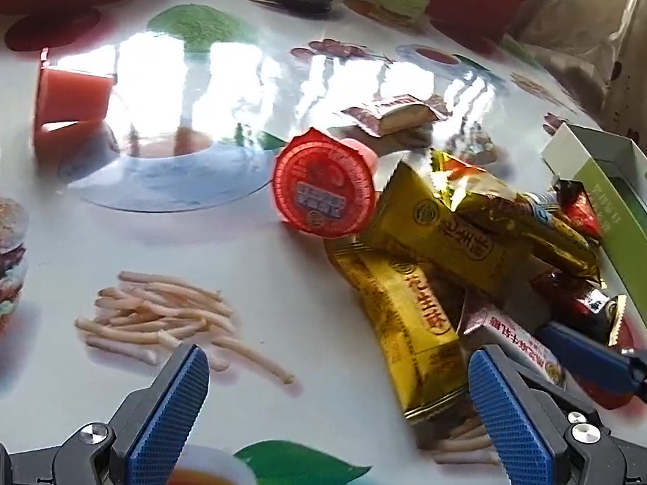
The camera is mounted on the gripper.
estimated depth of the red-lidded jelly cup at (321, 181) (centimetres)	17
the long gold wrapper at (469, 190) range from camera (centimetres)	17
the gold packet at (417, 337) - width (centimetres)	3
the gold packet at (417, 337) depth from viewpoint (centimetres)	15
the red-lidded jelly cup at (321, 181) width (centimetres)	5
